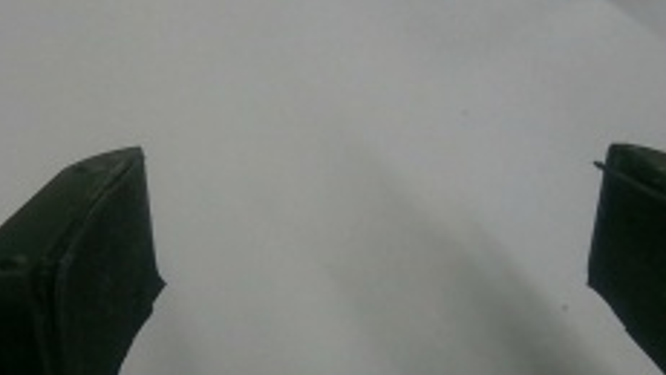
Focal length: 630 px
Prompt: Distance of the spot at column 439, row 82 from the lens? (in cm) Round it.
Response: 16 cm

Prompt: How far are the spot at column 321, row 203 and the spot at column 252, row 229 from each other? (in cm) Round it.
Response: 2 cm

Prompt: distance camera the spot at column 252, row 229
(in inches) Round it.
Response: 6 in

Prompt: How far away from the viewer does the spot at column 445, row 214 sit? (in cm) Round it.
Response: 15 cm

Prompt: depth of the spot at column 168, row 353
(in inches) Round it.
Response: 6 in

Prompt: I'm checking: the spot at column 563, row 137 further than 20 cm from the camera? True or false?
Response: false

